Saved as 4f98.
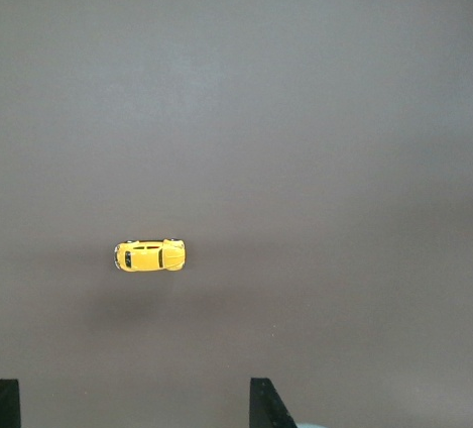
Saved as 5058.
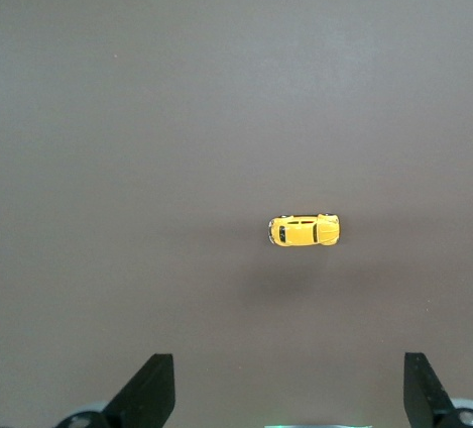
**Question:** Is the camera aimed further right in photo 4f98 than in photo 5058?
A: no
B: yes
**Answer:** B: yes

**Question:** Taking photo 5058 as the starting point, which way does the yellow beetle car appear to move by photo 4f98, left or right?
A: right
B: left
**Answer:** B: left

